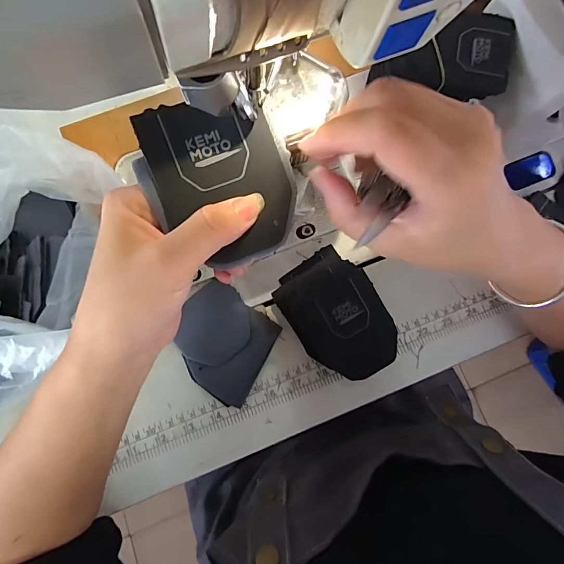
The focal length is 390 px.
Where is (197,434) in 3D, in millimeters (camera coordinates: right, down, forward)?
(-74, 133, 337)

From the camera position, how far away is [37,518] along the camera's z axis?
229mm

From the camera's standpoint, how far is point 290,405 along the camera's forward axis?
13.54 inches

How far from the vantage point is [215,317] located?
34.4cm

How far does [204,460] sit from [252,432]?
0.150 feet

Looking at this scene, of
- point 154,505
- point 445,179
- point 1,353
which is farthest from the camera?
point 154,505

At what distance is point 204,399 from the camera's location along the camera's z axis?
0.344 metres

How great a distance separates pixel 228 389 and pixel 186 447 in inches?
2.35

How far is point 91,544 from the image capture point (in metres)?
0.280

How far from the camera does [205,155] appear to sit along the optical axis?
191 mm

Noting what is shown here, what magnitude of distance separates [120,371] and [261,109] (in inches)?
5.84

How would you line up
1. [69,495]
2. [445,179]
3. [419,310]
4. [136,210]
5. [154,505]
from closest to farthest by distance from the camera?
[445,179], [136,210], [69,495], [419,310], [154,505]

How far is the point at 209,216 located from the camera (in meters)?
0.171

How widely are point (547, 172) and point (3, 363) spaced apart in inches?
20.32

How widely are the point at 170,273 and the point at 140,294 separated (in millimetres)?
16

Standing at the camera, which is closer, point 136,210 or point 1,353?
point 136,210

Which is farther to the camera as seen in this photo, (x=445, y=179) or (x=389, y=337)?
(x=389, y=337)

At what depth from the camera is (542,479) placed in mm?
250

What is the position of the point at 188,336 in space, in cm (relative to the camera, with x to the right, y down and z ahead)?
(-8.3, 4.8, 34.1)

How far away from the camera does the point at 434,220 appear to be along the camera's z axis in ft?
0.557

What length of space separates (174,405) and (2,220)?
0.703ft

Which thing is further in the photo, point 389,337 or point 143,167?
point 389,337

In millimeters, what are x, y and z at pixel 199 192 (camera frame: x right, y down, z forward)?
(-41, -44, 190)
